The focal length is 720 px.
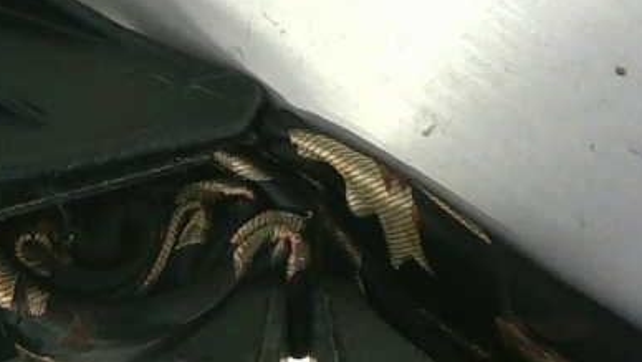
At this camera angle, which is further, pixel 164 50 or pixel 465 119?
pixel 164 50

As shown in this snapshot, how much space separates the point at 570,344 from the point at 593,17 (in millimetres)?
56

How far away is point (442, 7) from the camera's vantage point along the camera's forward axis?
0.088 meters

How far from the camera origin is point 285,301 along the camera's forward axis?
12.1cm

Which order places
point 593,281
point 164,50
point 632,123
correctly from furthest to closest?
point 164,50
point 593,281
point 632,123

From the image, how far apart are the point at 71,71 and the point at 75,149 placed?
0.061 ft

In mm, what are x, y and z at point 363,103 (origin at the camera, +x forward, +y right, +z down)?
(111, 6, -12)

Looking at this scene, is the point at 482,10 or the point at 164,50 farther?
the point at 164,50

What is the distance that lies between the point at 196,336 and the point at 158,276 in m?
0.037

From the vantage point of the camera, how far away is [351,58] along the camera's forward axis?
4.17 inches

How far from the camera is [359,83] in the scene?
0.109 m

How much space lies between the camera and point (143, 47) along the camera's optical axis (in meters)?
0.128

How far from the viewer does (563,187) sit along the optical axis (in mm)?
96

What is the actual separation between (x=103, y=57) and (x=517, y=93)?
73 millimetres

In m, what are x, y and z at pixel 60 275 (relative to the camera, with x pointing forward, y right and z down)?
(0.133, -0.049, 0.018)

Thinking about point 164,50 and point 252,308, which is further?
point 164,50

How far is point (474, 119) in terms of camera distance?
0.322ft

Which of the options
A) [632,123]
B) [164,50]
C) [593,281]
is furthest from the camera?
[164,50]

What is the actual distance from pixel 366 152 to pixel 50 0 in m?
0.061

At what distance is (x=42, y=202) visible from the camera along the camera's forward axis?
112 millimetres

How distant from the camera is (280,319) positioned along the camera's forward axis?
0.369 feet

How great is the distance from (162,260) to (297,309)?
0.087 ft

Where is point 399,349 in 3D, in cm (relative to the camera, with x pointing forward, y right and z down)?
(9.1, 1.0, 2.1)
